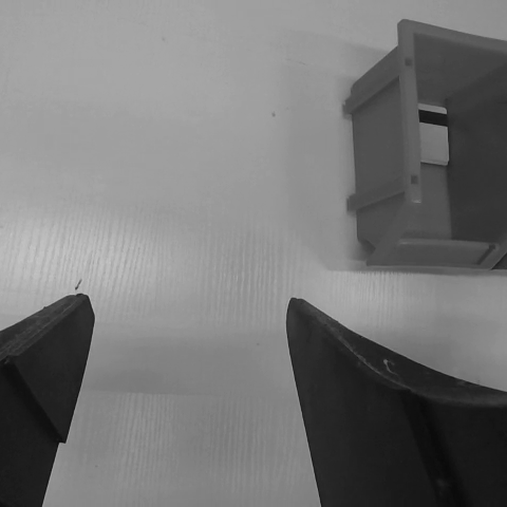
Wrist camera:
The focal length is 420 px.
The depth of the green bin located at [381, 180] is 317 mm.
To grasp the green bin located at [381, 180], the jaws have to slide right.
